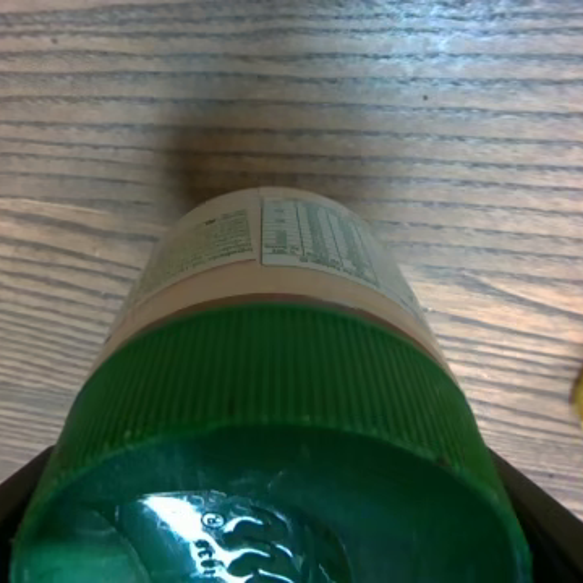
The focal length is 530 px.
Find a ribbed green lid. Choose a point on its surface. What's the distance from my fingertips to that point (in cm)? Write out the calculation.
Where the fingertips would meet: pixel (253, 478), depth ≈ 9.5 cm
Ribbed green lid: pixel (274, 413), depth ≈ 5.5 cm
Ahead = object depth − fingertip depth = 5.5 − 9.5 = -4.0 cm
Right of the fingertips ≈ 0.3 cm
Down from the fingertips ≈ -2.1 cm
Distance = √(ahead² + right² + down²) = √((-4.0)² + 0.3² + (-2.1)²) = 4.5 cm
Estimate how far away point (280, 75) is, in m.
0.154
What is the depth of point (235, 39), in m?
0.151
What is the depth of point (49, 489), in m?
0.060
